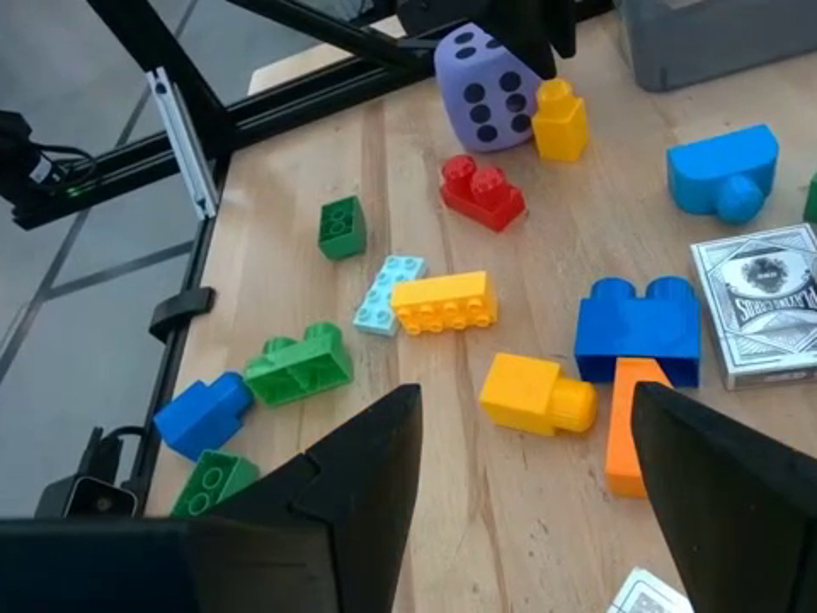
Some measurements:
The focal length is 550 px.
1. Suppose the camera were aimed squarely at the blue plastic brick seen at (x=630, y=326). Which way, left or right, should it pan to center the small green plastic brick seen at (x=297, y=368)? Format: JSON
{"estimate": "left"}
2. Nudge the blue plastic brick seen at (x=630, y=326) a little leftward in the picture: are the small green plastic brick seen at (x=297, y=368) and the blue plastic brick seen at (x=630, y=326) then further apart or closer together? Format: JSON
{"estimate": "closer together"}
